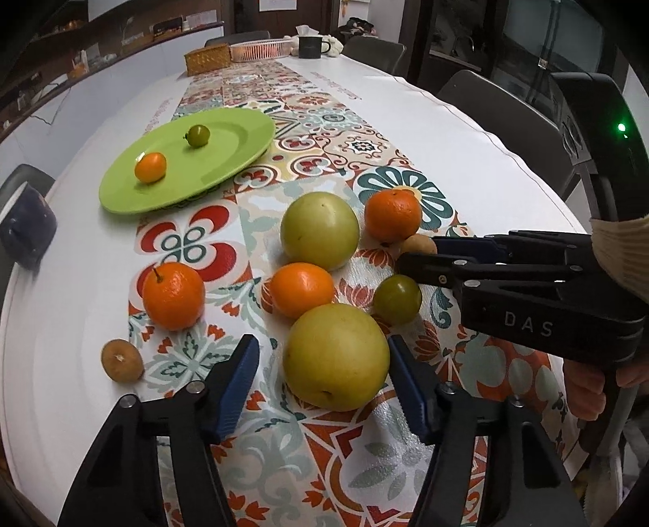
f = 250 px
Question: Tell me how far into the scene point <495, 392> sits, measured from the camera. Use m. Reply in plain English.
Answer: Around 0.120 m.

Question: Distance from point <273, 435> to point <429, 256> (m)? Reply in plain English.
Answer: I'd say 0.129 m.

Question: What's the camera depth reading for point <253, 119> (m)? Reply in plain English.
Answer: Roughly 0.253 m.

